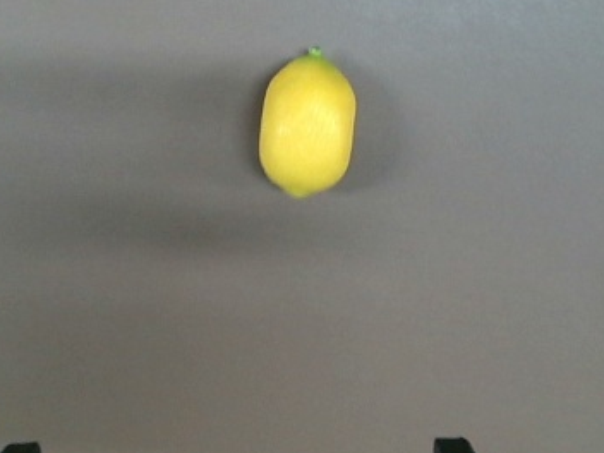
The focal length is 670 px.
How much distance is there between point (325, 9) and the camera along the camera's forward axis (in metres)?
0.422

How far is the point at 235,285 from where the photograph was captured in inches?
19.04

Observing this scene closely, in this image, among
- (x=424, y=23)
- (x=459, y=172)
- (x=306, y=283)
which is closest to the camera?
(x=424, y=23)

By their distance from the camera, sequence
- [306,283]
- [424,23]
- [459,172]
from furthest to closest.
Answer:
[306,283], [459,172], [424,23]

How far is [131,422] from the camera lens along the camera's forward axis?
0.524 m

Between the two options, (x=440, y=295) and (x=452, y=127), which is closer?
(x=452, y=127)

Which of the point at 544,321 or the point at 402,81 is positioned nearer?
the point at 402,81

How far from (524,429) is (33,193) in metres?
0.402

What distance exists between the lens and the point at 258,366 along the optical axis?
0.502 m

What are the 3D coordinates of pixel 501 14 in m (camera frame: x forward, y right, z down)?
(0.417, 0.126, -0.134)

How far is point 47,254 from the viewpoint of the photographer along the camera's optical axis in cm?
48.5

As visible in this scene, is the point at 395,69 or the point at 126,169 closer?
the point at 395,69

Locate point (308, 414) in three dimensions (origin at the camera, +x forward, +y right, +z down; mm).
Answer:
(512, 4, 143)

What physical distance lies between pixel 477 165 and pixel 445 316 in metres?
0.112

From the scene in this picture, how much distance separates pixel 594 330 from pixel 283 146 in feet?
0.867

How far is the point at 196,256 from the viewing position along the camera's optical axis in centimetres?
47.8

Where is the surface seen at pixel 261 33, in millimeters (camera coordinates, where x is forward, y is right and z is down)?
(429, -26, -126)

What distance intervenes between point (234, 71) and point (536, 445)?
35.5 centimetres

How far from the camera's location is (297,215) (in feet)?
1.526

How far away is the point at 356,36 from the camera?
0.426 meters

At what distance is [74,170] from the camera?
464 mm

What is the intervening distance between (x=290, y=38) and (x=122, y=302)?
228 mm

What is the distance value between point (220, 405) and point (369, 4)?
314 mm
